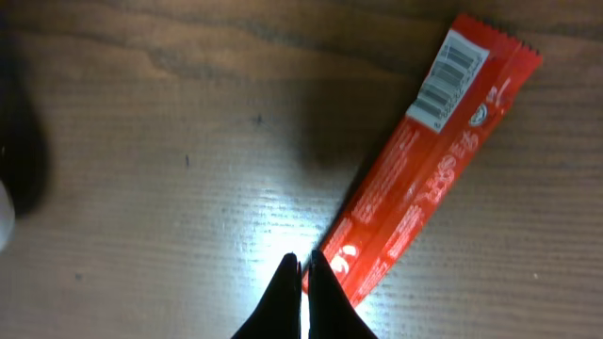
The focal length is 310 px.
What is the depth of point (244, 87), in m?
0.127
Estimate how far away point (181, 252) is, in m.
0.148
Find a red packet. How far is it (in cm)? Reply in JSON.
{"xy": [484, 65], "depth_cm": 10.6}
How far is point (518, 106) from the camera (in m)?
0.113
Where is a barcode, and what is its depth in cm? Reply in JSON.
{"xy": [462, 56], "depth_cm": 10.7}
